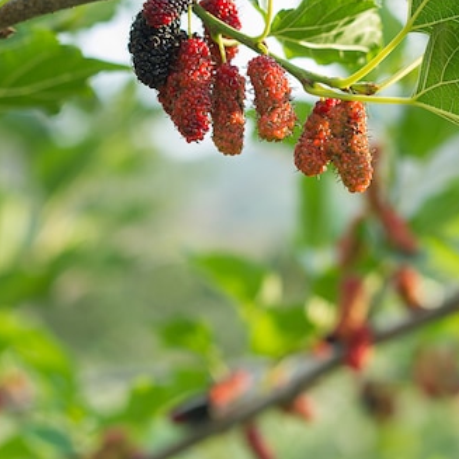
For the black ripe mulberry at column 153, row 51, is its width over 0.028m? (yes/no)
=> No
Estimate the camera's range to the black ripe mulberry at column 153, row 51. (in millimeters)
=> Roughly 324mm.
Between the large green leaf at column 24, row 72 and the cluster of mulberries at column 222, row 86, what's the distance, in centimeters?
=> About 11.1cm apart.
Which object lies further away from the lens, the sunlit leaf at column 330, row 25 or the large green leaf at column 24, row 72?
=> The large green leaf is more distant.
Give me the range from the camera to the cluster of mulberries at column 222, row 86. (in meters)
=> 0.323m from the camera.
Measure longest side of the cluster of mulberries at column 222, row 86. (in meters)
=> That's around 0.064m.
